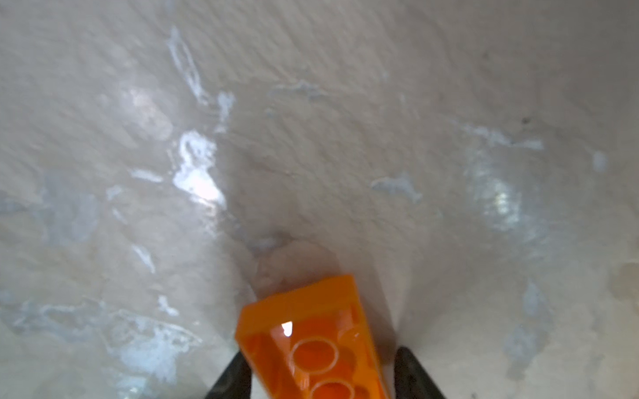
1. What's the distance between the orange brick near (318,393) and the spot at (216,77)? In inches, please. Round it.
Approximately 3 inches.
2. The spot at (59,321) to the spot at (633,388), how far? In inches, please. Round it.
The distance is about 8 inches.
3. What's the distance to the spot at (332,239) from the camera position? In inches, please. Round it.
3 inches.
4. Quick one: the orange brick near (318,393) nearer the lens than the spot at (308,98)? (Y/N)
N
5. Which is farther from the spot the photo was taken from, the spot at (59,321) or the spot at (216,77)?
The spot at (59,321), by depth.
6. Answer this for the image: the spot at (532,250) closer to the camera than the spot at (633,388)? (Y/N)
Y
